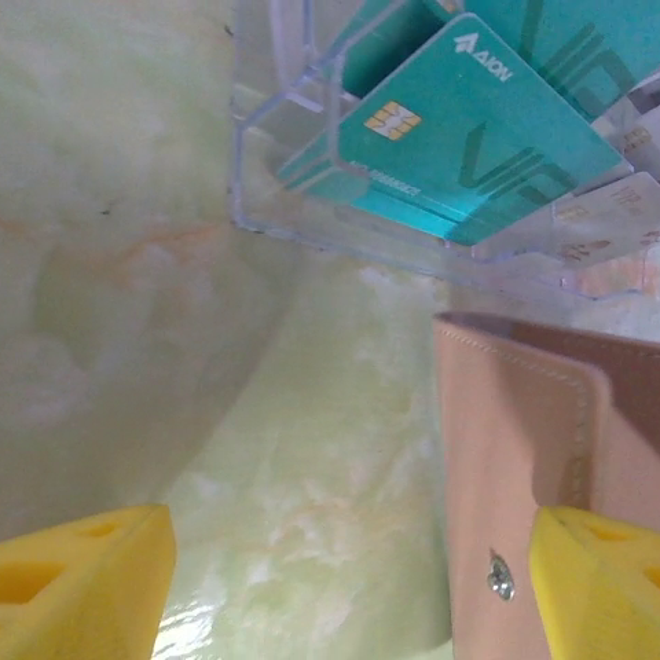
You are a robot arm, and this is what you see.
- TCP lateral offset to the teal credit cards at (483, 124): Right 2.9 centimeters.
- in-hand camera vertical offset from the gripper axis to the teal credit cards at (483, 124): Up 5.3 centimeters.
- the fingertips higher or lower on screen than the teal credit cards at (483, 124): Lower.
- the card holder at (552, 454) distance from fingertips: 4.1 centimeters.
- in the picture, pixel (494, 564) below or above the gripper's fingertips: Below.
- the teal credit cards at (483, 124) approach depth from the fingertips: 6.3 centimeters.
